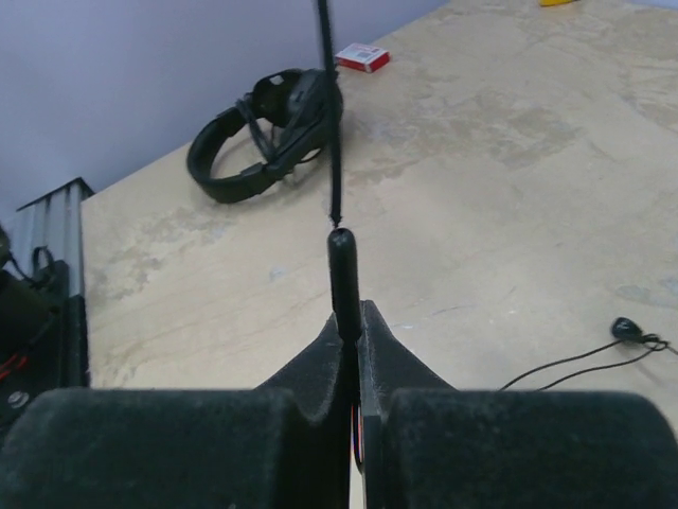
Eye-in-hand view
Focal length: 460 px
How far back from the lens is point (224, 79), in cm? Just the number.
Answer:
67.5
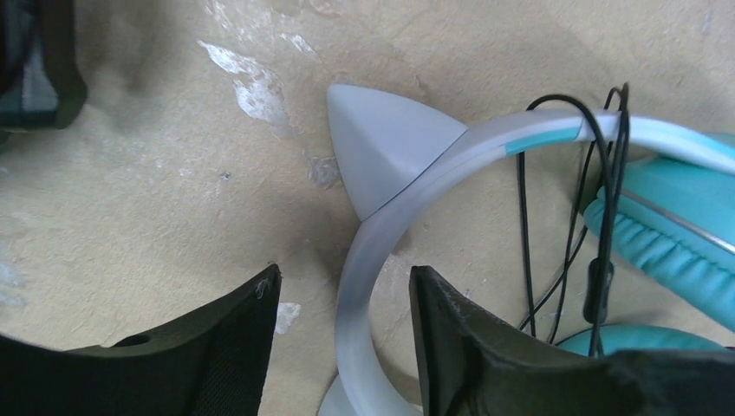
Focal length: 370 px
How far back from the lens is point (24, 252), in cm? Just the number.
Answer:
14.0
